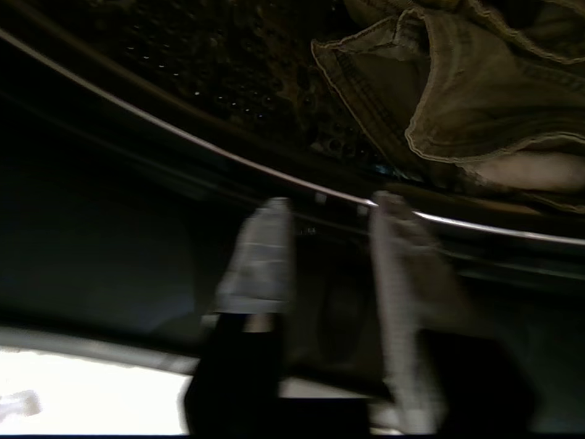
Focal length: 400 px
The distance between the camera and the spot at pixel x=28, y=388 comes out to 21 inches.
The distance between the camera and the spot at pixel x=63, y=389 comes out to 21 inches.
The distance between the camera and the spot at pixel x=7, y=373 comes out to 21 inches.
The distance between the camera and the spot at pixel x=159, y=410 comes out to 21 inches.
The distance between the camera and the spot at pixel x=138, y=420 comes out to 21 inches.
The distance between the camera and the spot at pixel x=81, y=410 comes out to 21 inches.
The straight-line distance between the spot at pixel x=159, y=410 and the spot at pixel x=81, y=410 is 4 inches.
